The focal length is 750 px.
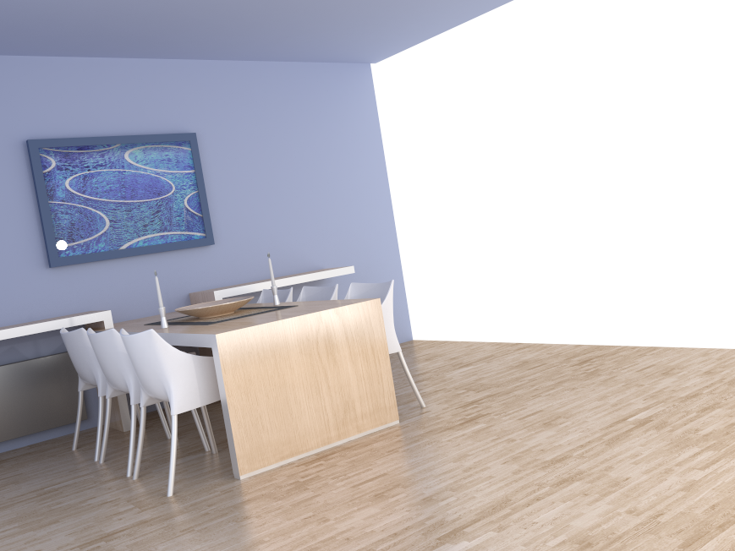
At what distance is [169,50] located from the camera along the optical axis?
18.9 ft

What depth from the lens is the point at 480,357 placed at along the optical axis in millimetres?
5844

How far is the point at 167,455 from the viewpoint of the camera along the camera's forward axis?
14.2 feet

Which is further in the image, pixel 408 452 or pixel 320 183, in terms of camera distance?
pixel 320 183

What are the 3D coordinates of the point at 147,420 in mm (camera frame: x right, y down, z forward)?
(-1587, 1048, 5463)

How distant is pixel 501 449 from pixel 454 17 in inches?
152

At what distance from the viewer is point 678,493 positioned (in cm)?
262

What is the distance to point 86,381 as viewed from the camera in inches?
185

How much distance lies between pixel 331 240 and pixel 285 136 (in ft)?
3.31

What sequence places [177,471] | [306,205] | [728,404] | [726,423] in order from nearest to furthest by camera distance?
[726,423]
[728,404]
[177,471]
[306,205]

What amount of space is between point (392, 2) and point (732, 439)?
3761 millimetres

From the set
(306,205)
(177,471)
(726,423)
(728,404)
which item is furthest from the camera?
(306,205)

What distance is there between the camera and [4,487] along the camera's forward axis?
13.9 ft

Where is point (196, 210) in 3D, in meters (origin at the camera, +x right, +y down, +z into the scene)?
(-1.35, -0.52, 6.00)

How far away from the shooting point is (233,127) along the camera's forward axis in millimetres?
6306

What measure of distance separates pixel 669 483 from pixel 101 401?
3269 mm

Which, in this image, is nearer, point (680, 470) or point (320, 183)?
point (680, 470)

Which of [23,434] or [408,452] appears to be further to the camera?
[23,434]

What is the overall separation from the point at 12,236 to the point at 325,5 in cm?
269

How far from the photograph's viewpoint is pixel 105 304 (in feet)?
18.4

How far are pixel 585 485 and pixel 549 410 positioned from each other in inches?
45.5

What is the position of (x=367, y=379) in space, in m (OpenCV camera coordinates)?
(0.00, 0.57, 4.11)

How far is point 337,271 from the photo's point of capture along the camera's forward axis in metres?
6.29
